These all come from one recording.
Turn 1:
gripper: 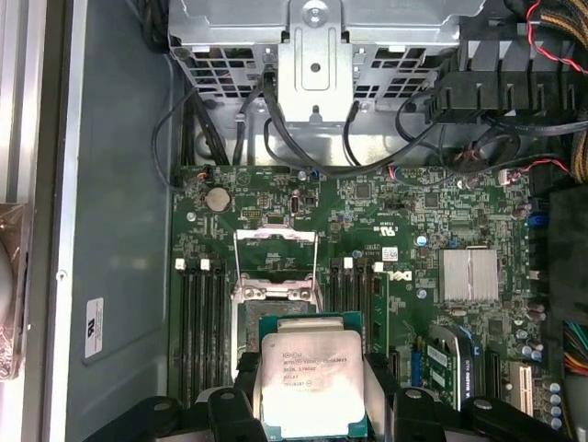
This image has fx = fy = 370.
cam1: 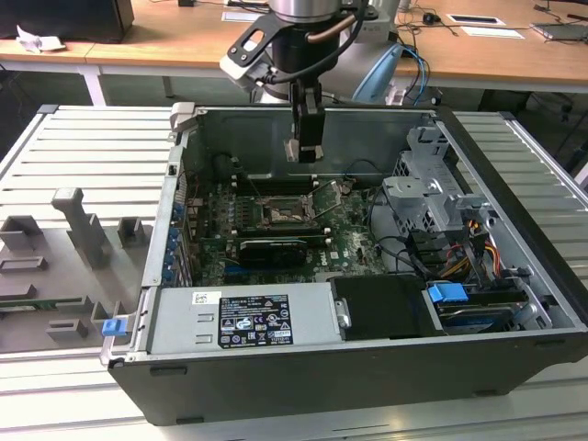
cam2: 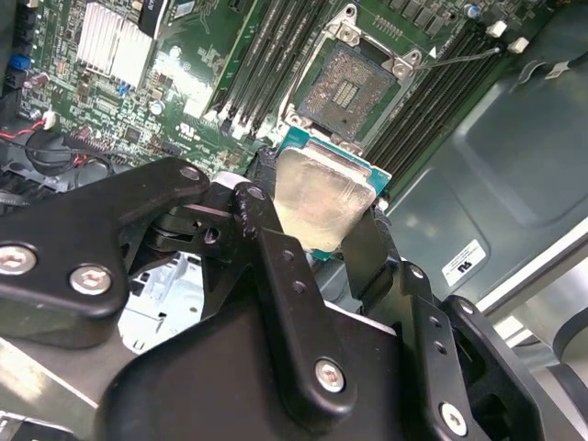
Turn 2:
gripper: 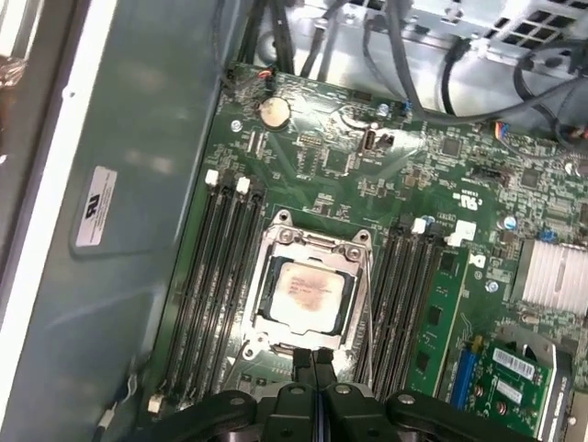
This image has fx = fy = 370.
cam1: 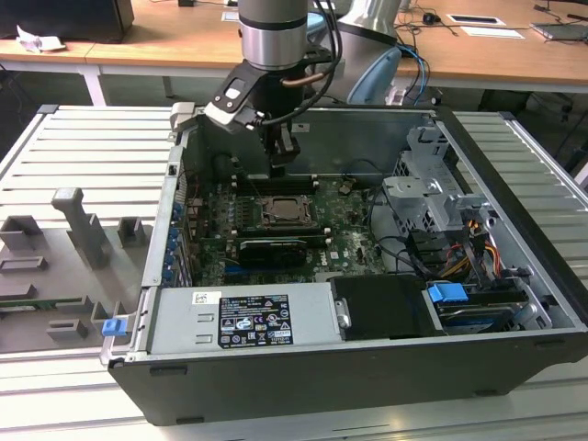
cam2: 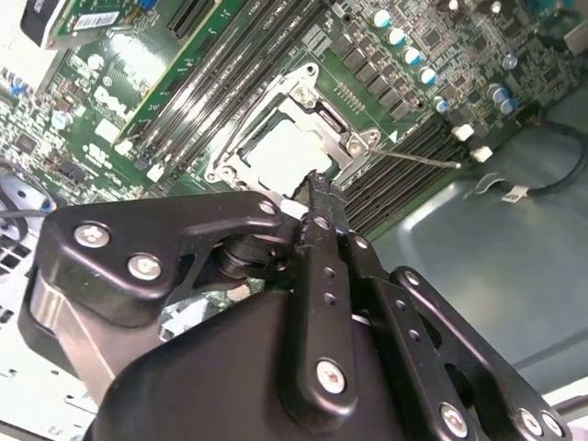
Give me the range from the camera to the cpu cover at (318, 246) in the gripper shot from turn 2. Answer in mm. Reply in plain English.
240 mm from the camera.
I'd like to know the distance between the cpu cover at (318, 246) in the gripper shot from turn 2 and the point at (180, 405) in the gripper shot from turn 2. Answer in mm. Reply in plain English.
approx 136 mm
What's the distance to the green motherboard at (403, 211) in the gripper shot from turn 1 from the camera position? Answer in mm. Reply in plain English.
Roughly 309 mm.
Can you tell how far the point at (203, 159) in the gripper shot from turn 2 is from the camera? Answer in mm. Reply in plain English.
Its depth is about 248 mm.
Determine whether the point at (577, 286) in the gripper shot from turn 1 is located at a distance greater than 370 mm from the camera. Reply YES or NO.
NO
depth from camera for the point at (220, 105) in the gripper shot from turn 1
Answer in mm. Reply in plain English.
The point at (220, 105) in the gripper shot from turn 1 sits about 336 mm away.
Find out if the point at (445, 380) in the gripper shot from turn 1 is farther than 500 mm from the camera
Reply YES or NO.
NO
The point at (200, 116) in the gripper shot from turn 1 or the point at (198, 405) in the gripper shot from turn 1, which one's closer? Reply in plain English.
That's the point at (198, 405) in the gripper shot from turn 1.
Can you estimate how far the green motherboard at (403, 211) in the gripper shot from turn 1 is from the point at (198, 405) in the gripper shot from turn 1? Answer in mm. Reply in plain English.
approx 243 mm
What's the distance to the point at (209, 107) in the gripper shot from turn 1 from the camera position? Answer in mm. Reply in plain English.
Maybe 333 mm.
